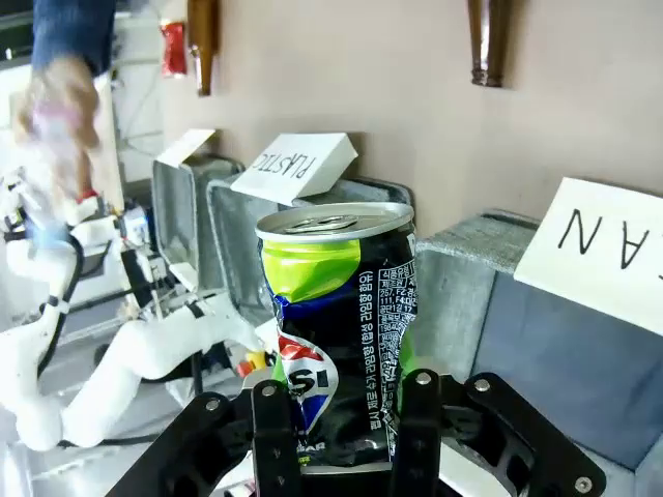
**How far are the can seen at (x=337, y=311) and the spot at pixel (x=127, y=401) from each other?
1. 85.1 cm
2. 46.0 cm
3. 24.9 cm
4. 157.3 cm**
1

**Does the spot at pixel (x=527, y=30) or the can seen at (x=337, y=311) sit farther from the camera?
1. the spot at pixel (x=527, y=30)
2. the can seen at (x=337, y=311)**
1

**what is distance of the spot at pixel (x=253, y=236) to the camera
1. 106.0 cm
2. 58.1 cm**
2

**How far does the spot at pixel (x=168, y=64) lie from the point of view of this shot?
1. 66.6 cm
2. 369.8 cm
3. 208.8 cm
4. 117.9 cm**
1

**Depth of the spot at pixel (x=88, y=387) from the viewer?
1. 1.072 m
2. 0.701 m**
2

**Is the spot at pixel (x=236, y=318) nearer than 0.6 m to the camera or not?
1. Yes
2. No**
2

